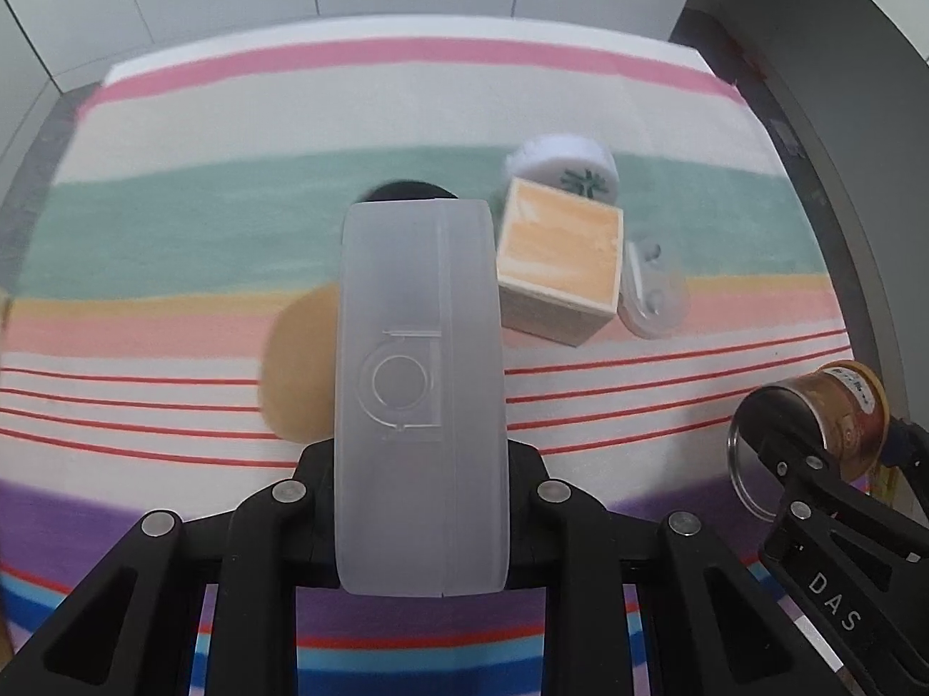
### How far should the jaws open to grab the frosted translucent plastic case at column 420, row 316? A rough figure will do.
29 millimeters

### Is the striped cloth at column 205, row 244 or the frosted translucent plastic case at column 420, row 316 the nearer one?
The frosted translucent plastic case

